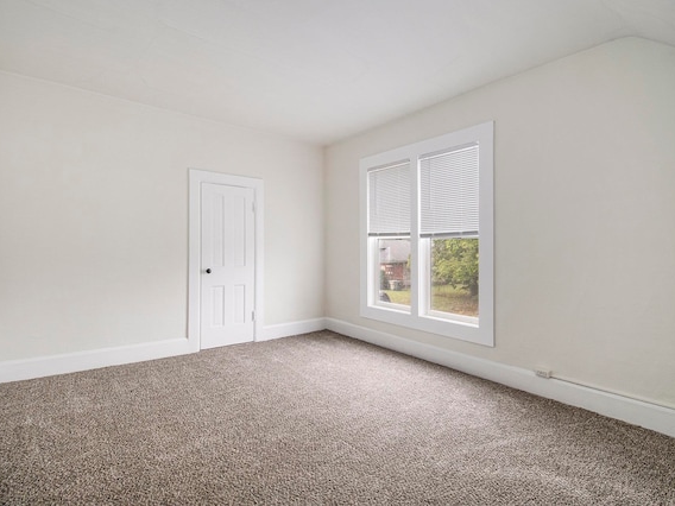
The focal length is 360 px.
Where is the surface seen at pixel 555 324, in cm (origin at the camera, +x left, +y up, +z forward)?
(-176, -58, 289)

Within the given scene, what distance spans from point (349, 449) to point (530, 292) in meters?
1.98

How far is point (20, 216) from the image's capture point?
3425 millimetres

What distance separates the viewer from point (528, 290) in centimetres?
307

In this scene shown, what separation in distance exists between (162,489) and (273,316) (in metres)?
3.23

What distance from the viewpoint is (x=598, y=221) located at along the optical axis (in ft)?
8.67

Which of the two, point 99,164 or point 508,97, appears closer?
point 508,97

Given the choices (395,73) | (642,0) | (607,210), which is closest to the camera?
(642,0)

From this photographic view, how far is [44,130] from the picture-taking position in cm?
353

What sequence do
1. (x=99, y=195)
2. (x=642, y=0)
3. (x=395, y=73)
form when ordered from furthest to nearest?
(x=99, y=195) > (x=395, y=73) > (x=642, y=0)

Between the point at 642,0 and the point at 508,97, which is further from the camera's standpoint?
the point at 508,97

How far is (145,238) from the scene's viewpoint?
4054 mm

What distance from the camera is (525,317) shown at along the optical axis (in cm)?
308

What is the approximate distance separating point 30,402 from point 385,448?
9.11ft

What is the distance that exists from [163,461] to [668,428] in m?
3.12

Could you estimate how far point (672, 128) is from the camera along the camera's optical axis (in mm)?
2310

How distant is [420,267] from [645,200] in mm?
2048

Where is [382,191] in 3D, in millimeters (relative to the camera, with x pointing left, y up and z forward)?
(-570, 777, 4610)

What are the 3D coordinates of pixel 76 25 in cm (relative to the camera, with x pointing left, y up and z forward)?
(181, 159, 260)

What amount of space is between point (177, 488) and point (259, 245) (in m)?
3.32

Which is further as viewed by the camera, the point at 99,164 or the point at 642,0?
the point at 99,164

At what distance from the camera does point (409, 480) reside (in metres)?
1.88

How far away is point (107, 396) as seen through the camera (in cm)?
304
